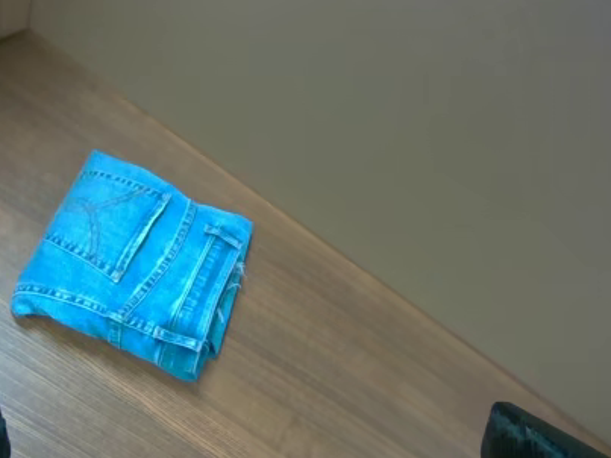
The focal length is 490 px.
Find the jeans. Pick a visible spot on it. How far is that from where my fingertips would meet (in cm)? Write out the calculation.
Where the fingertips would meet: at (245, 427), depth ≈ 9.5 cm
Jeans: at (132, 275), depth ≈ 54.0 cm
Forward = object depth - fingertip depth = 54.0 - 9.5 = 44.5 cm
Right of the fingertips ≈ -12.8 cm
Down from the fingertips ≈ -1.0 cm
Total distance = sqrt(forward^2 + right^2 + down^2) = sqrt(44.5^2 + (-12.8)^2 + (-1.0)^2) = 46.3 cm
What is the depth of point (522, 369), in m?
0.774
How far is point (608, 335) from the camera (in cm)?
66.3
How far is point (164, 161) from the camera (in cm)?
72.5
